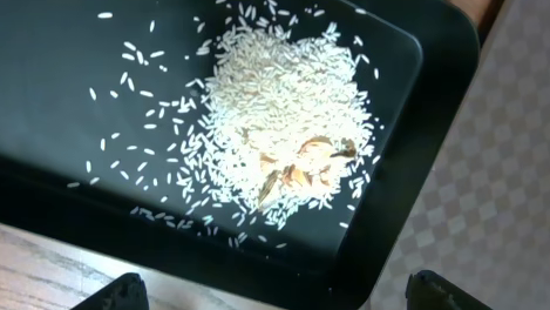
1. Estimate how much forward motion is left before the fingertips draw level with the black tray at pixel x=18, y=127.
12.2 cm.
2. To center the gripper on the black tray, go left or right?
Left.
